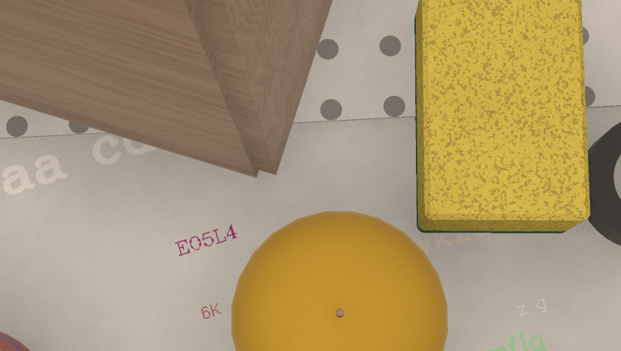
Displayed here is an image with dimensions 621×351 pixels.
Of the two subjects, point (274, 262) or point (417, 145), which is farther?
point (417, 145)

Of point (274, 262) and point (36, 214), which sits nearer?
point (274, 262)

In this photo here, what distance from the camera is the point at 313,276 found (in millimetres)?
343

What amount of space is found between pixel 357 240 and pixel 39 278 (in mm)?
142

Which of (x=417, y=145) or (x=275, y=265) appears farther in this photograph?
(x=417, y=145)

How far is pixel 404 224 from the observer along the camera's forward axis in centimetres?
41.6

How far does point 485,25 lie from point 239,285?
0.133 m

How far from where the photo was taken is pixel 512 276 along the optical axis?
1.351 ft

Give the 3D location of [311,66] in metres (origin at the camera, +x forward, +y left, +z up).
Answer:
(0.428, 0.000, 0.045)

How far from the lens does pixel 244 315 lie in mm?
354

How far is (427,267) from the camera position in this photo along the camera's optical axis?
361 millimetres

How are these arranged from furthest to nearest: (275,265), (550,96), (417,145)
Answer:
(417,145)
(550,96)
(275,265)

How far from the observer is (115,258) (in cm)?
41.7

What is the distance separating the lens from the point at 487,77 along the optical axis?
38.4 cm

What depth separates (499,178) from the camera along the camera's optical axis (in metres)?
0.377

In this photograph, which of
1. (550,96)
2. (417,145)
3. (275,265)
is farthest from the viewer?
(417,145)

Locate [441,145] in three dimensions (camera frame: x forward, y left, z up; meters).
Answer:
(0.380, -0.048, 0.011)

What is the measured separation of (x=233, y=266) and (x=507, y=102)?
0.126 metres

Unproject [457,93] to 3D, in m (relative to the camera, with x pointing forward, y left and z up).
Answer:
(0.383, -0.054, 0.031)

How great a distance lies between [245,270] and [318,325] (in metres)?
0.042

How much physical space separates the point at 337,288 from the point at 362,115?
104 mm

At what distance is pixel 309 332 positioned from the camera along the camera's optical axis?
0.339 meters

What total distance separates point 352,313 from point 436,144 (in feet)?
0.252
